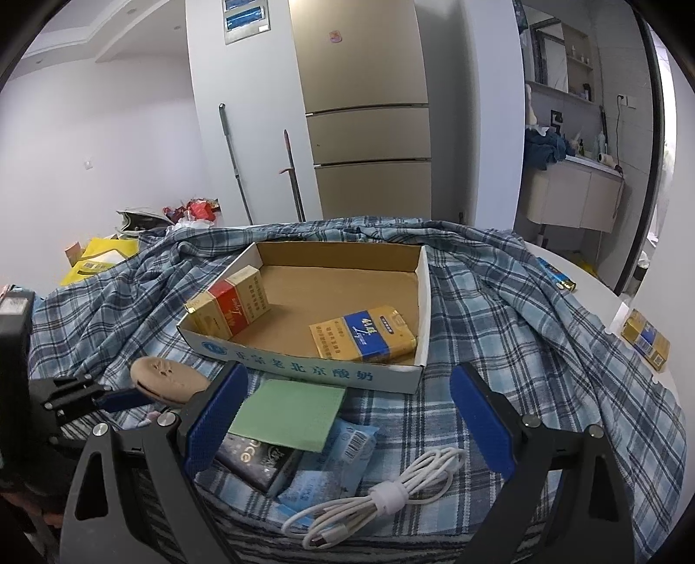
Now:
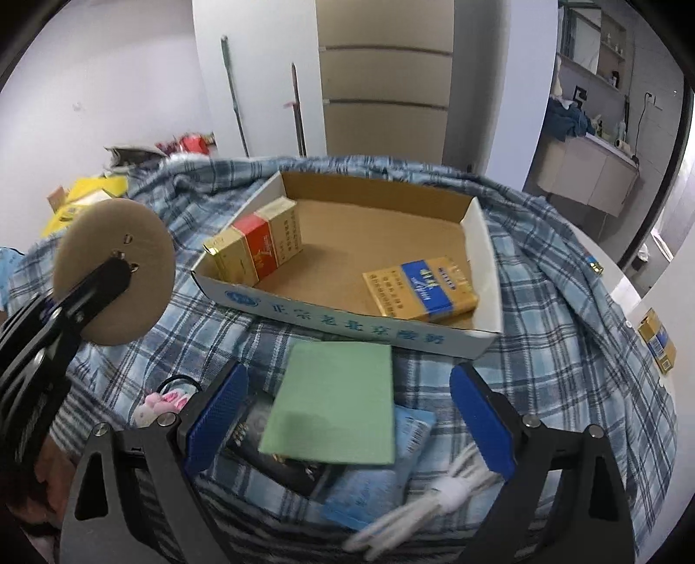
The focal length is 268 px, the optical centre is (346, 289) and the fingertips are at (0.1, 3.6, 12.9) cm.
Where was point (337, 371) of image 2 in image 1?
[283, 401]
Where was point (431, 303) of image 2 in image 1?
[367, 347]
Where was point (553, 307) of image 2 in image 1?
[512, 329]
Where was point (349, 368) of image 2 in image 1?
[293, 399]
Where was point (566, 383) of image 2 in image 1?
[527, 397]
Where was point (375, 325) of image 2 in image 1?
[313, 366]
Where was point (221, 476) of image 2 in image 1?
[202, 479]
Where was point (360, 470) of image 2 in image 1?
[307, 470]
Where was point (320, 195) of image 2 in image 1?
[289, 260]
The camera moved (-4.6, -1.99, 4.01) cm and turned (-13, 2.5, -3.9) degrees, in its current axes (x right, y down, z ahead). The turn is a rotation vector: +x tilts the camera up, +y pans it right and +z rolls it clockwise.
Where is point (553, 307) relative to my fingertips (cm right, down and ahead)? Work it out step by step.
In image 1: (512, 329)
Lens distortion: too large to triangulate
Depth by eye ≈ 20.5 cm
Right of the camera ≈ 20.4 cm
Down from the camera ≈ 1.7 cm
From the fingertips = (right, down, depth) - fingertips = (20.4, 1.7, 20.5) - (0.1, 3.6, 12.9) = (20.3, -1.9, 7.6) cm
Between the fingers? no
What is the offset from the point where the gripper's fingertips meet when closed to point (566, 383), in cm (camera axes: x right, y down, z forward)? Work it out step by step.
In image 1: (527, 397)
Lens distortion: too large to triangulate
Depth by eye ≈ 15.7 cm
Right of the camera ≈ 18.5 cm
Down from the camera ≈ 7.9 cm
From the fingertips = (right, down, depth) - fingertips = (18.5, 7.9, 15.7) - (0.1, 3.6, 12.9) = (18.4, 4.3, 2.8) cm
Between the fingers? no
